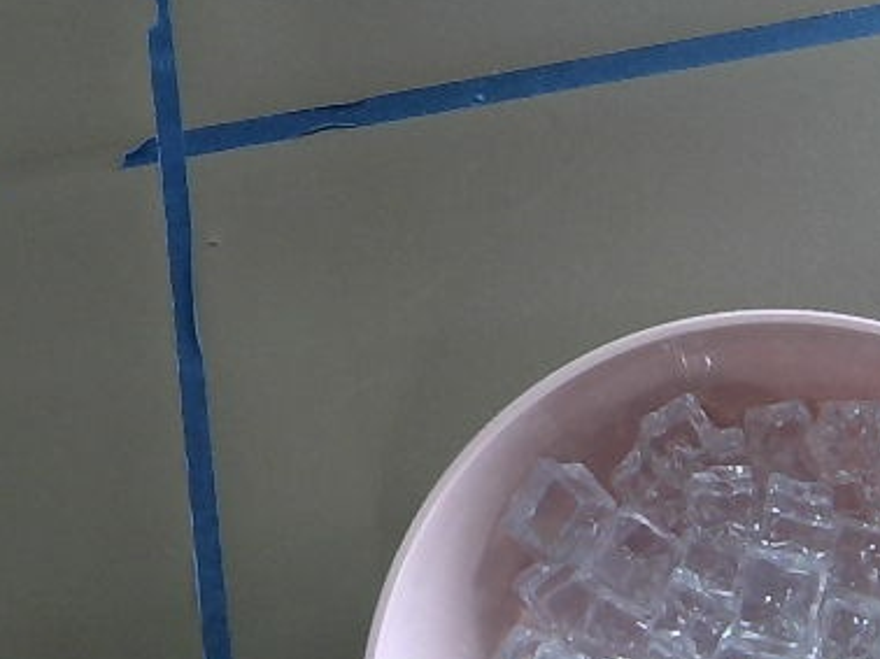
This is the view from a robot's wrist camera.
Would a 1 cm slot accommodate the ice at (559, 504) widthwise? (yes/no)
No.
